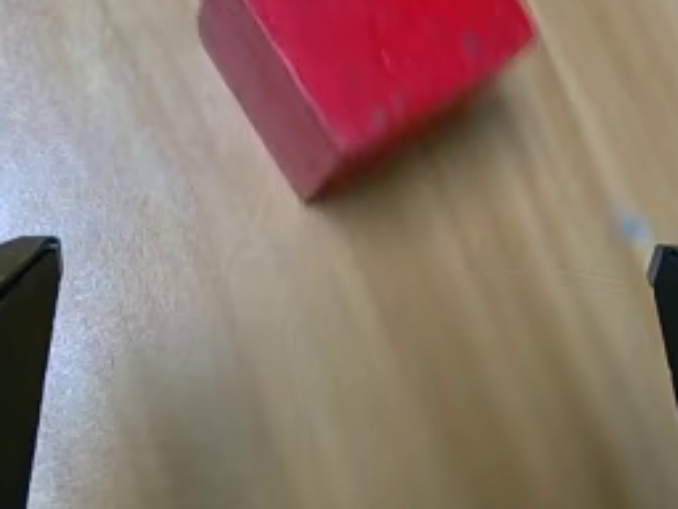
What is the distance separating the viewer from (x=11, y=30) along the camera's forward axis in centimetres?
19.3

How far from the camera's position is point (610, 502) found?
0.196 meters

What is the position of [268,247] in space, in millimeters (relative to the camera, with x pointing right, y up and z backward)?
(-13, 1, -194)

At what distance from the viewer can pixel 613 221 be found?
0.206 m

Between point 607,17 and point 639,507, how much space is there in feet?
0.314

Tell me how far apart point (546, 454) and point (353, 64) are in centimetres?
8.2

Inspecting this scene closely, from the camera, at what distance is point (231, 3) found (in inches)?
6.62

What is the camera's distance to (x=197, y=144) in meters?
0.195

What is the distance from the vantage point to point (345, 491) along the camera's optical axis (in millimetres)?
188

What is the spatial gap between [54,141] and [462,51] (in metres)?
0.077

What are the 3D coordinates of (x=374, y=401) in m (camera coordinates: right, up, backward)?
(0.006, -0.026, -0.192)

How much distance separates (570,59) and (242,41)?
0.237 ft

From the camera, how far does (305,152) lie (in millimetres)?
178

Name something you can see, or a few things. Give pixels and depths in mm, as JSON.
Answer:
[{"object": "red block", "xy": [364, 14], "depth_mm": 165}]

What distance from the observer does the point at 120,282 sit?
188mm
